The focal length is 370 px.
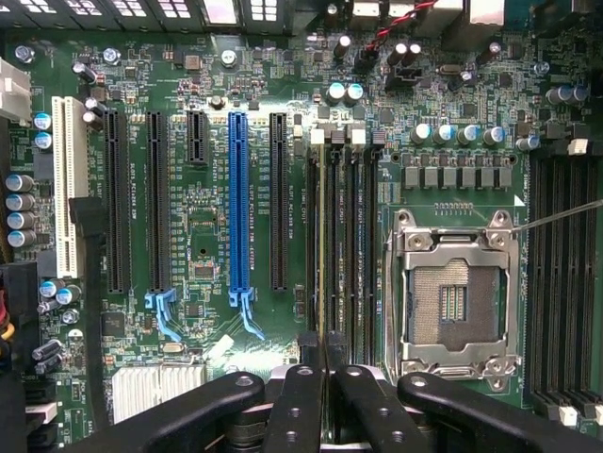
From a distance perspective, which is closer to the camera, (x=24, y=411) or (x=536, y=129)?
(x=24, y=411)

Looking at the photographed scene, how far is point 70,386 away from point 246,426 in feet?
0.489

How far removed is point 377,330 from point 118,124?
170 millimetres

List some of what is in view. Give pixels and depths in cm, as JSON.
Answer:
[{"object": "green motherboard", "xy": [206, 216], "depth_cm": 19.4}]

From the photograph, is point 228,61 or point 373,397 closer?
point 373,397

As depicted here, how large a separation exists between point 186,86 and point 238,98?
28 mm

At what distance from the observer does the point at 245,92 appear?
193mm

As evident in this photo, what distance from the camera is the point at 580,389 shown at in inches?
8.22

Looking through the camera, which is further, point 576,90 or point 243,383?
point 576,90

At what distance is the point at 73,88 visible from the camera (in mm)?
186

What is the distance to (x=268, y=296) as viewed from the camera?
19.8cm

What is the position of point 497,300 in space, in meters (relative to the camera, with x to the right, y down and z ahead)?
(0.110, 0.039, 0.205)

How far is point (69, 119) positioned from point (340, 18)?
143 millimetres

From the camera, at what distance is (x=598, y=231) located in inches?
8.28

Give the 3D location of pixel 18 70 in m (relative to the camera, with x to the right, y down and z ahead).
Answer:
(-0.134, -0.077, 0.175)

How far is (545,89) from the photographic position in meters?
0.205

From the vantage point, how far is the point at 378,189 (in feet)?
0.654

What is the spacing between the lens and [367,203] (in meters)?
0.197
